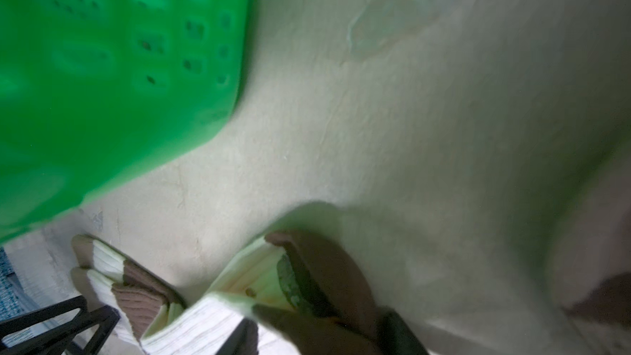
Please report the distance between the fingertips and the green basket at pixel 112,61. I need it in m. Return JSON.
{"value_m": 0.099}
